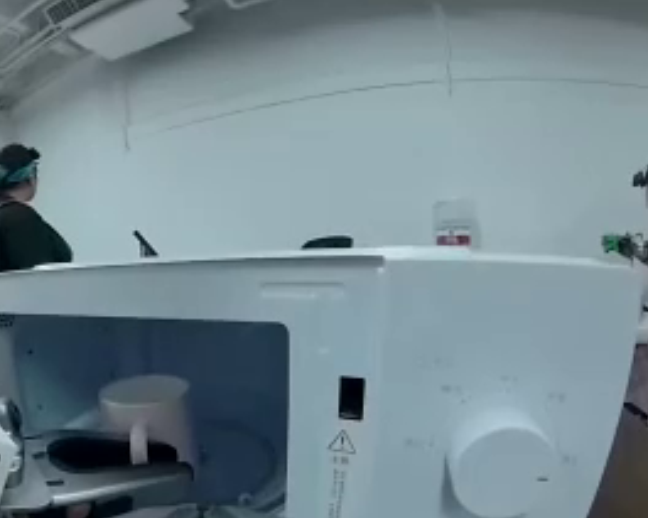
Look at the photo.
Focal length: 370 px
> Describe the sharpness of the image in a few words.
Somewhat soft and blurry.
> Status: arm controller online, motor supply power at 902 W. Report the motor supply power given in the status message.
The motor supply power is 902 W.
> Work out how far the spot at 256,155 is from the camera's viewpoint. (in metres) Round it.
Approx. 2.7 meters.
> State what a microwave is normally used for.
A microwave is normally used for heating or cooking food and drinks.
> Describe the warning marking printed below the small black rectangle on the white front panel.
It is a triangle outline with an exclamation mark inside.
